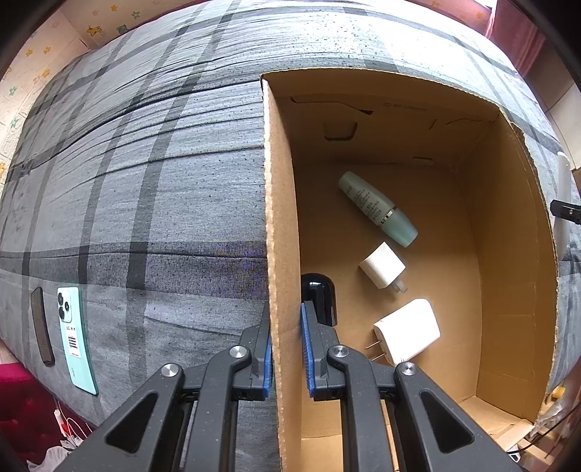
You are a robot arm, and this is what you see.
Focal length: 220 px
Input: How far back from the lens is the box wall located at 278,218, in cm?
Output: Looks like 10.0 centimetres.
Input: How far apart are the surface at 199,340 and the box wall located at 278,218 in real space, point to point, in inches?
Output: My estimate is 6.1 inches.
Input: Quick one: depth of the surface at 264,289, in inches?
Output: The depth is 7.7 inches.
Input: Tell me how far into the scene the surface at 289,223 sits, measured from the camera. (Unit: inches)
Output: It's 4.6 inches away.
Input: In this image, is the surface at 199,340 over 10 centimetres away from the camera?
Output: Yep
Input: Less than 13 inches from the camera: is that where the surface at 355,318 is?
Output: Yep
